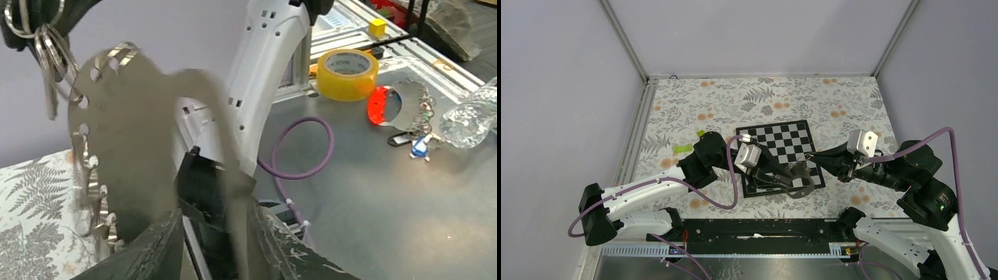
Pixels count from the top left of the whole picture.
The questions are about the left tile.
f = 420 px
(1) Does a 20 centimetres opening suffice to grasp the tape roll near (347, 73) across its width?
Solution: Yes
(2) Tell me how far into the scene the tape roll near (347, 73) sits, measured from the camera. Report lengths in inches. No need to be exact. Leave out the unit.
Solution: 31
